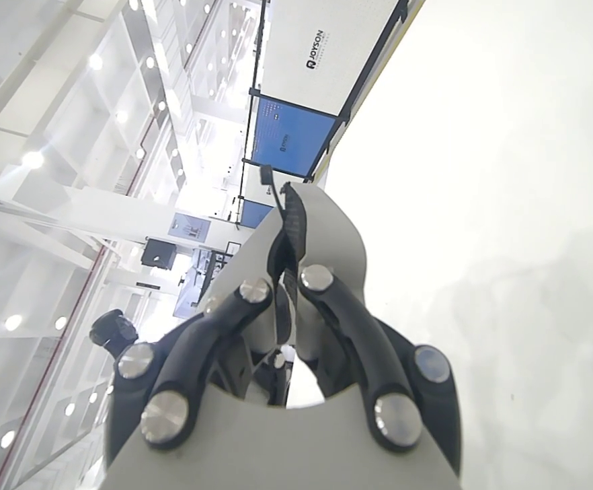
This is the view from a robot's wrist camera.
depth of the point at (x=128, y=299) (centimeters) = 679.4
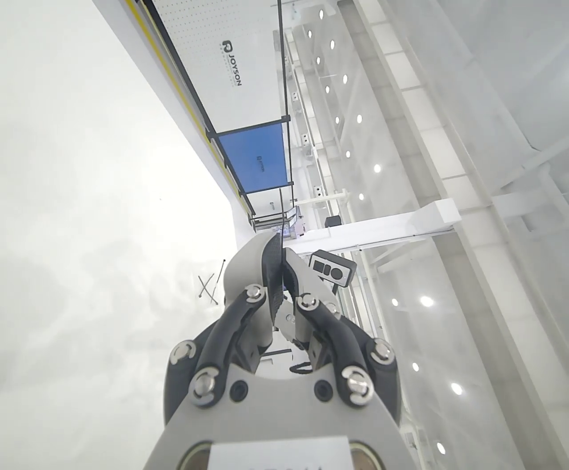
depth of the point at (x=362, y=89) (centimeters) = 492.5
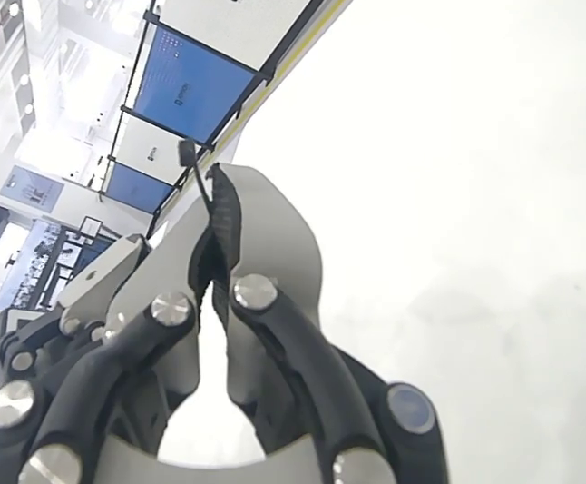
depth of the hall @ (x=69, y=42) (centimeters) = 606.0
